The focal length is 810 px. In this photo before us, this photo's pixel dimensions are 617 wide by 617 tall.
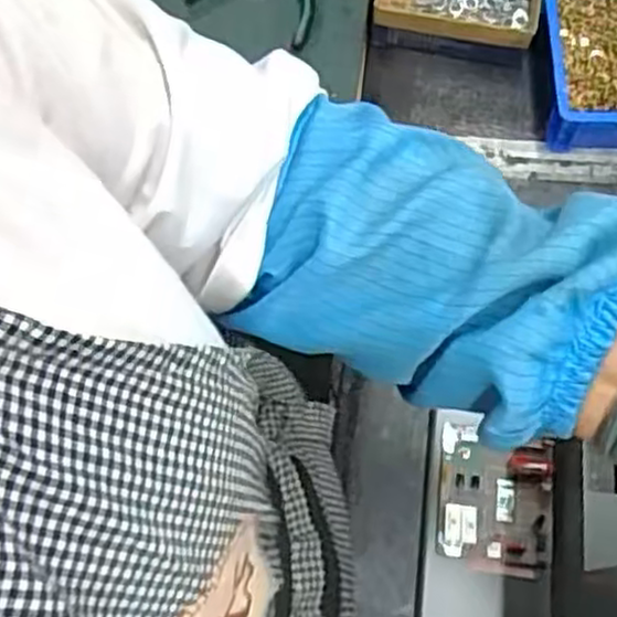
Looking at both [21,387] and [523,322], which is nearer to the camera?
[21,387]

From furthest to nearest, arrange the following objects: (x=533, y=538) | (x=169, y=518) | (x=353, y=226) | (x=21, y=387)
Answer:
(x=533, y=538)
(x=353, y=226)
(x=169, y=518)
(x=21, y=387)

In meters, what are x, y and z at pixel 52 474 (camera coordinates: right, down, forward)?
(-0.066, 0.043, 0.218)

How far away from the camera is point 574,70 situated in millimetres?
621

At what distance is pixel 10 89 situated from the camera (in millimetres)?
224

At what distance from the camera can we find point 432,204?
30.5cm

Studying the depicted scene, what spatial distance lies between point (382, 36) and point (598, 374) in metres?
0.468

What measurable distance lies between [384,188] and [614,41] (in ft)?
1.388

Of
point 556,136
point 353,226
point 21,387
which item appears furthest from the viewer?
point 556,136

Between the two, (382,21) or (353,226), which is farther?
(382,21)

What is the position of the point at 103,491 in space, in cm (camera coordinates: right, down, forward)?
(-5.6, 5.0, 23.0)

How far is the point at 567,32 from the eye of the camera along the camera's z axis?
2.092 ft

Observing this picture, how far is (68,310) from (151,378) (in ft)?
0.105

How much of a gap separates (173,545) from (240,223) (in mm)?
131

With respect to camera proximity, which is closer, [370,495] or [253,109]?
[253,109]

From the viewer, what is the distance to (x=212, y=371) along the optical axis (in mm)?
268

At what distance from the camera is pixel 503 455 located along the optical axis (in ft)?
1.734

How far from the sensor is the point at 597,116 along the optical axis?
60.0 cm

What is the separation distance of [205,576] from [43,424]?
8.4 centimetres

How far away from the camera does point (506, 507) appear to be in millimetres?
526

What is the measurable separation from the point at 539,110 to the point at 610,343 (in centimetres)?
42.9

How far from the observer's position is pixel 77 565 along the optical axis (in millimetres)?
229

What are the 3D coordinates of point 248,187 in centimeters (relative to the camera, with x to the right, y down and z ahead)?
(-2.2, -4.5, 30.0)
